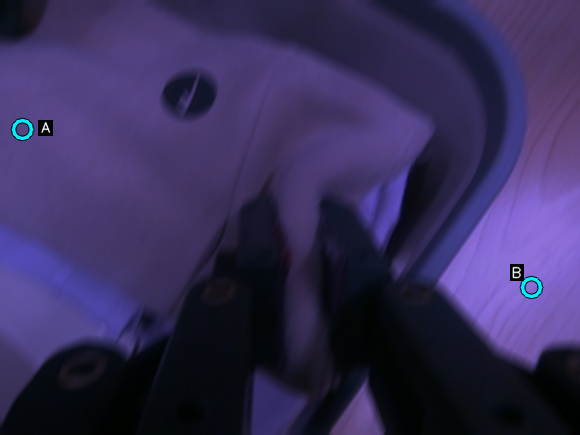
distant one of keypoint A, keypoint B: keypoint B
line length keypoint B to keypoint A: 22 cm
